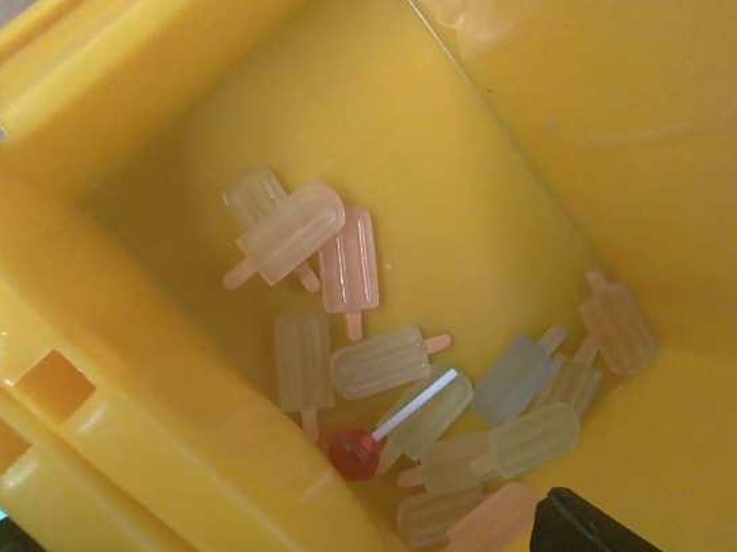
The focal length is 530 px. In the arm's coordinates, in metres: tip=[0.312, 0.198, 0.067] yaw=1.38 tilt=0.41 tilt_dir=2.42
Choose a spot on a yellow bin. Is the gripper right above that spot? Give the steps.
Yellow bin: at (78, 364)
Where the gripper would land: (300, 447)
Gap right in the picture ≈ -0.037 m
Gap up in the picture ≈ 0.032 m
Picture right, in the arm's axes = (cos(yaw), sin(yaw)) = (cos(1.38), sin(1.38)) = (0.190, 0.982)
Picture up, in the arm's axes = (-sin(yaw), cos(yaw)) = (-0.982, 0.190)
Move = gap right × picture right + gap up × picture up = -0.037 × (0.190, 0.982) + 0.032 × (-0.982, 0.190) = (-0.038, -0.030) m
Goal = tip + move = (0.312, 0.198) + (-0.038, -0.030) = (0.274, 0.168) m
Length of the move = √((-0.038)² + (-0.030)²) = 0.048 m
Lined up (within 0.02 m)? 0.048 ≥ 0.02, so no
